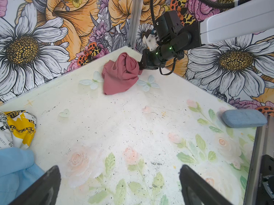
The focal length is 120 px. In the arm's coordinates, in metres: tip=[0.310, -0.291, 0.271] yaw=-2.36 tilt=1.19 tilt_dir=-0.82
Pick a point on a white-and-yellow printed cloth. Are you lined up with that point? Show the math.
White-and-yellow printed cloth: pixel (12, 127)
Where the gripper would land if lowered vertically: (111, 203)
Error right in the picture ~ -0.264 m
Error up in the picture ~ 0.145 m
Picture right, in the arm's axes = (cos(yaw), sin(yaw)) = (cos(-2.36), sin(-2.36)) = (-0.710, -0.704)
Picture up, in the arm's axes = (-sin(yaw), cos(yaw)) = (0.704, -0.710)
Move = error right * picture right + error up * picture up = -0.264 * (-0.710, -0.704) + 0.145 * (0.704, -0.710) = (0.290, 0.083) m
New position = tip + move = (0.310, -0.291) + (0.290, 0.083) = (0.600, -0.208) m
Distance to move = sqrt(0.290**2 + 0.083**2) = 0.302 m
Lined up (within 0.02 m)? 0.302 >= 0.02, so no
